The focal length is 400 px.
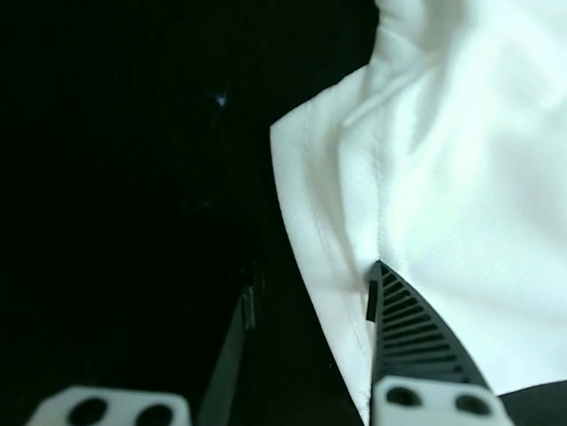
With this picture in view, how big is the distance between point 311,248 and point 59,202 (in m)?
0.080

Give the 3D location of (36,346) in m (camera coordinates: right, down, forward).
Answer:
(-0.088, 0.051, 0.147)

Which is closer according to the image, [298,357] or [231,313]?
[231,313]

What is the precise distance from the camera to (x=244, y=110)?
114 mm

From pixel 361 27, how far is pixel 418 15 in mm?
16

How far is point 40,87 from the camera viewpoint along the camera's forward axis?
0.371 feet

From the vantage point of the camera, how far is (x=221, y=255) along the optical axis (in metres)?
0.131

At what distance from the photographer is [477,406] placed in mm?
75

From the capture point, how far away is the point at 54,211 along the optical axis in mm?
127

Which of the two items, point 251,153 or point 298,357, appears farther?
point 298,357

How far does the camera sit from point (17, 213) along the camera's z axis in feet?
0.420

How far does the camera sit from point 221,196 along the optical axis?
0.124m

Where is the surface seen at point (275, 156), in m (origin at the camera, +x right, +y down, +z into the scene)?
(-0.001, -0.015, 0.119)

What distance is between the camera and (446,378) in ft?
0.267

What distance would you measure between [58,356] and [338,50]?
0.469 ft

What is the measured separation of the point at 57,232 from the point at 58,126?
0.115ft

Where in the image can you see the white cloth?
(442, 177)
